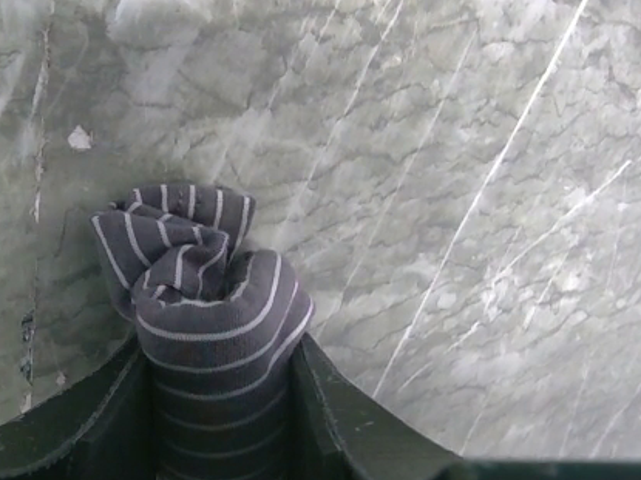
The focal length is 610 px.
> How far is the spot at pixel x=612, y=295 away from the underwear near x=217, y=343?
26.6 centimetres
> How far does the camera sit from the spot at pixel x=380, y=11?
17.5 centimetres
> What distance separates the spot at pixel x=272, y=281 from the camera?
12.7 centimetres
> Say which is nearer to the lens: the spot at pixel x=630, y=28 or the underwear near x=217, y=343.
the underwear near x=217, y=343
